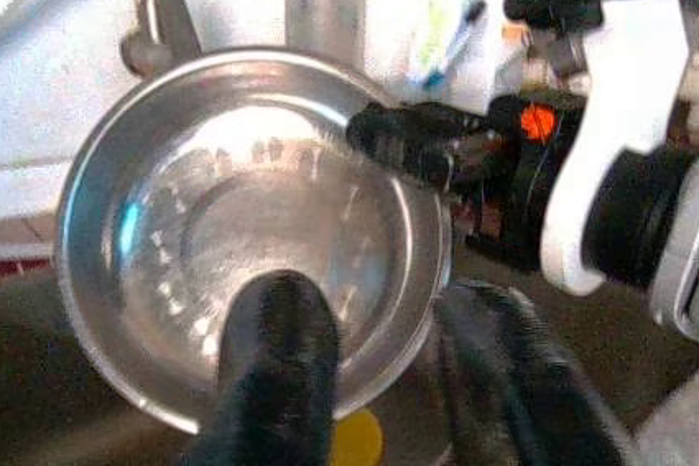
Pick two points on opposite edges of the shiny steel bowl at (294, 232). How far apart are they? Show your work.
Actual size ≈ 14.5 cm
Edge pixels: (58, 256), (446, 217)
Size in the image = √((446 − 58)² + (256 − 217)²) = 390 px
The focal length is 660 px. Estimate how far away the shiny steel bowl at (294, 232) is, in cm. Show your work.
Depth = focal length × actual size ÷ size in the image = 660 × 14.5 ÷ 390 = 24.5 cm
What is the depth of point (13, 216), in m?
0.477
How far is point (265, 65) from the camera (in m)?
0.247
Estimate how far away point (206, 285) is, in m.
0.257
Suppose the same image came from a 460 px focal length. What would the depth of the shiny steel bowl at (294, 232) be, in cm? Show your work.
Depth = focal length × actual size ÷ size in the image = 460 × 14.5 ÷ 390 = 17.1 cm
